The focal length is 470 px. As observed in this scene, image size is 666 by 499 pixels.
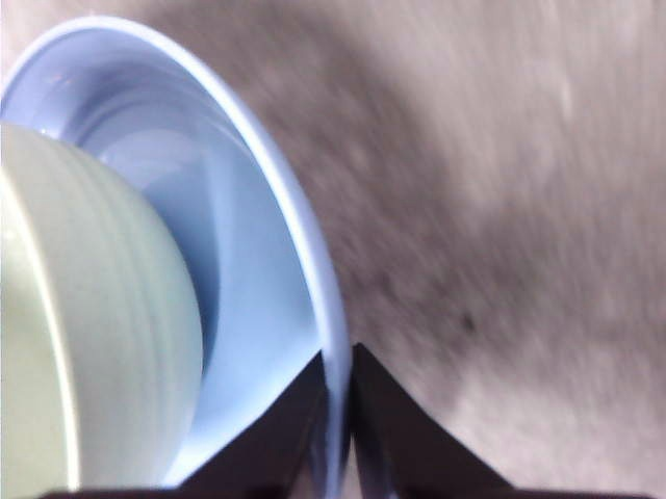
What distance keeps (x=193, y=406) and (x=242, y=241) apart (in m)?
0.049

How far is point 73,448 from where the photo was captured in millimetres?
91

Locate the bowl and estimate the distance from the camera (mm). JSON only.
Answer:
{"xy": [95, 313], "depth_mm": 99}

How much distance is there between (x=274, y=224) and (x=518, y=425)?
0.273 feet

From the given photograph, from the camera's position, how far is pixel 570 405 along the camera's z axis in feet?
0.366

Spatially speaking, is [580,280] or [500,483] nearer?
[500,483]

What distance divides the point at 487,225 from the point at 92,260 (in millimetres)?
92

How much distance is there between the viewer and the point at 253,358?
14.6 cm

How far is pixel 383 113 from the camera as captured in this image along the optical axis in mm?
127

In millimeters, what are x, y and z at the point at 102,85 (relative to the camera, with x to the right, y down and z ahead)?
(-79, -54, 156)

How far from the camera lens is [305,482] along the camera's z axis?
0.262ft

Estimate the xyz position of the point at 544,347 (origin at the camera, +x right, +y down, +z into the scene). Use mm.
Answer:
(49, 24, 113)

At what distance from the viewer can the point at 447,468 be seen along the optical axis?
0.070 metres

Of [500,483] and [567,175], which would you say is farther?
[567,175]

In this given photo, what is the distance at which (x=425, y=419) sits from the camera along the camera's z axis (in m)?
0.084

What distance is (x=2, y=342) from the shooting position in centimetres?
16.8

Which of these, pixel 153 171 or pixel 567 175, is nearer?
pixel 567 175

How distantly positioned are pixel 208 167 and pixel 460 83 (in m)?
0.078
